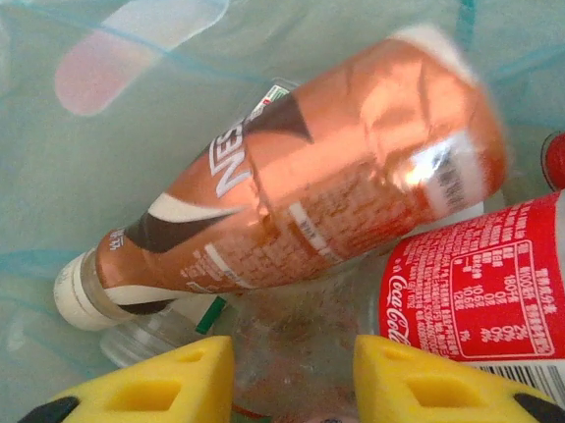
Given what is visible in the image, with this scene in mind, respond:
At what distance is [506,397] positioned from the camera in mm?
61

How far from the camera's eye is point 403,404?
0.198 feet

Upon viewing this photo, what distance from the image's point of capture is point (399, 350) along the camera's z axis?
0.261ft

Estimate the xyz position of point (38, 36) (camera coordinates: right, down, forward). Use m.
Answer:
(-0.167, -0.120, 0.263)

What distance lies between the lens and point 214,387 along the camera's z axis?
73 millimetres

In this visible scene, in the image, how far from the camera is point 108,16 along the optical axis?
0.878 ft

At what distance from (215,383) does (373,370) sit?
0.100ft

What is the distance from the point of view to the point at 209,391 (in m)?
0.070

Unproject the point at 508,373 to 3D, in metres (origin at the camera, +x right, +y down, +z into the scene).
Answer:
(0.049, 0.035, 0.082)

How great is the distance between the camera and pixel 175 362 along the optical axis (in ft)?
0.249

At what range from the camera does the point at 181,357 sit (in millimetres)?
79

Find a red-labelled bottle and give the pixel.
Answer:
(497, 288)

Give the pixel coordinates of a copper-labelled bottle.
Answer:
[310, 185]
